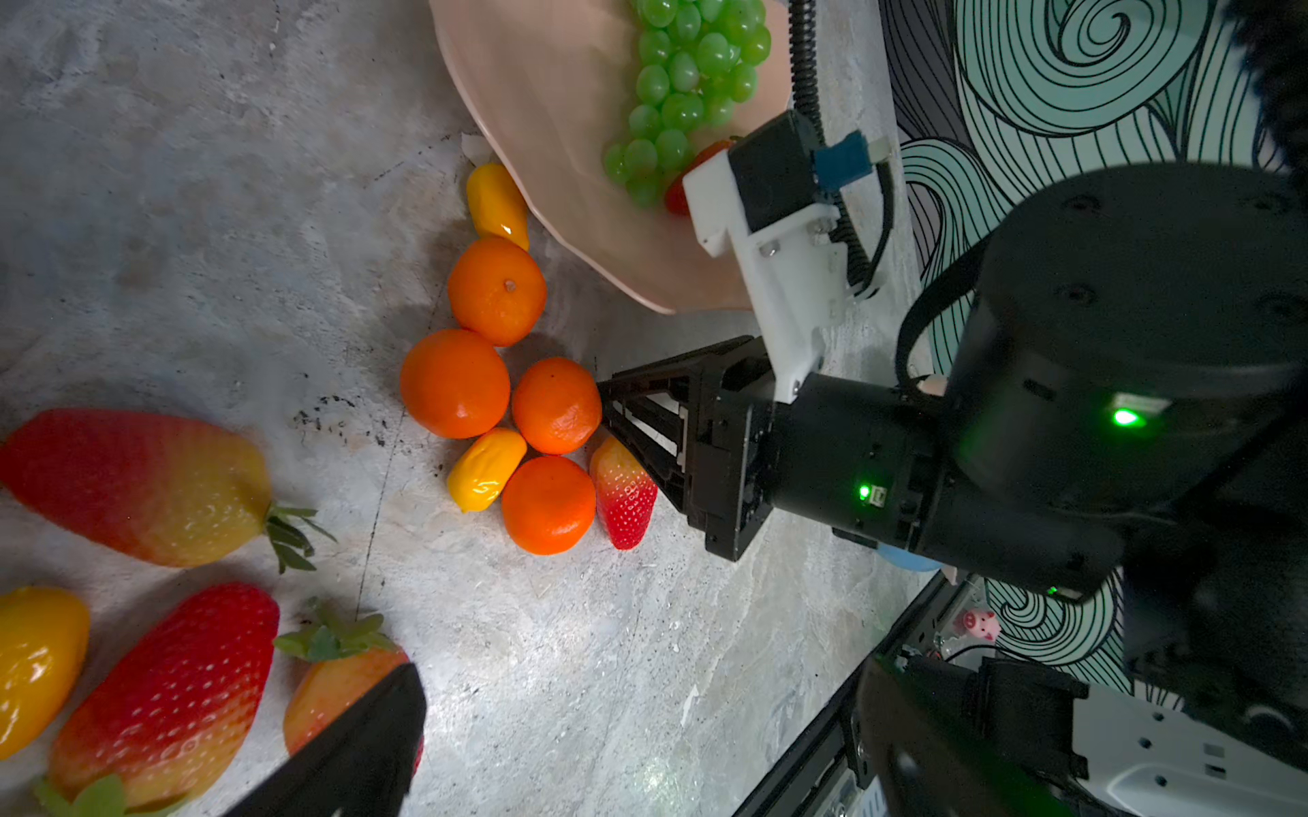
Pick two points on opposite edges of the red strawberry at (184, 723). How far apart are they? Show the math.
Actual size ≈ 4.1 cm
Edges: (118, 664), (229, 764)
Size in pixels = √((229 − 118)² + (764 − 664)²) = 149 px
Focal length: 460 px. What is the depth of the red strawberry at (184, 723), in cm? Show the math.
Distance from the camera = focal length × actual size / size in pixels = 460 × 4.1 / 149 = 12.7 cm
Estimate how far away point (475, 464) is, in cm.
19.5
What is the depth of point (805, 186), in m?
0.157
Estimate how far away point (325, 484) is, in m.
0.178
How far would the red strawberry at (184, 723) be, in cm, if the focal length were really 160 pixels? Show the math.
Distance from the camera = focal length × actual size / size in pixels = 160 × 4.1 / 149 = 4.4 cm
